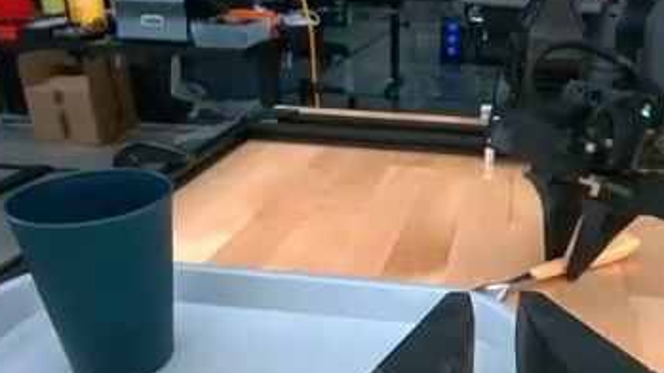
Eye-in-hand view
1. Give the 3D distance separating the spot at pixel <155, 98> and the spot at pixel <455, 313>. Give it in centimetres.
388.1
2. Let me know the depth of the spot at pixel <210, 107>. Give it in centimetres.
353.7
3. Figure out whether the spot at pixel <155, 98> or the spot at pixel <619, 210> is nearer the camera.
spot at pixel <619, 210>
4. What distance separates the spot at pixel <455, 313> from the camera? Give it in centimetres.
9.3
